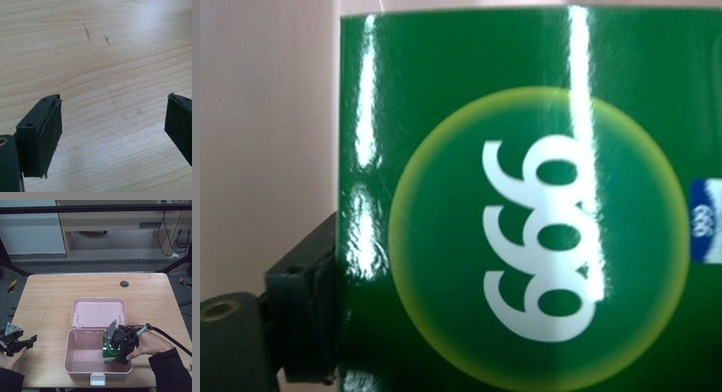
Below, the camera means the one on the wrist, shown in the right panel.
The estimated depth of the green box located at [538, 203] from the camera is 2.5 inches.
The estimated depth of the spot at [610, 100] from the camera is 2.5 inches.
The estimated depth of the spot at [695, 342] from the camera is 2.5 inches.
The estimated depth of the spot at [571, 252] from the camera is 2.5 inches.
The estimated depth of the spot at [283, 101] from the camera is 8.0 inches.
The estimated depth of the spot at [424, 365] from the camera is 2.6 inches.
